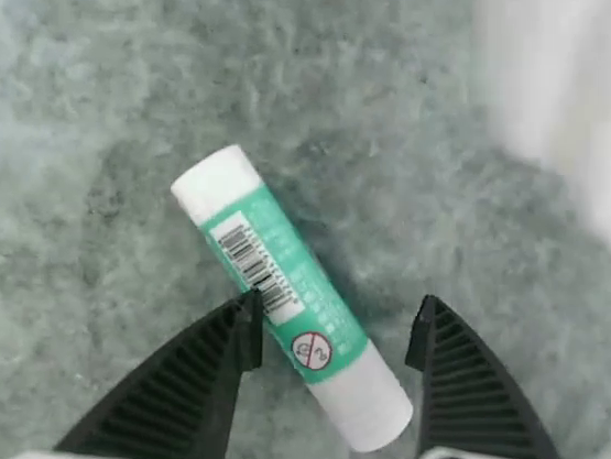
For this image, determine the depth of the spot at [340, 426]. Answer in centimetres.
13.4 cm
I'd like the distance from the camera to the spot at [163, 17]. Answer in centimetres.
13.1 cm
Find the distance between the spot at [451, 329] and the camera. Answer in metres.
0.112 m
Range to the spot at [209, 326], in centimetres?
11.5 cm
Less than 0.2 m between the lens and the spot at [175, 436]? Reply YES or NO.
YES
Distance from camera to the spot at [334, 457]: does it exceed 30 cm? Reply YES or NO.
NO
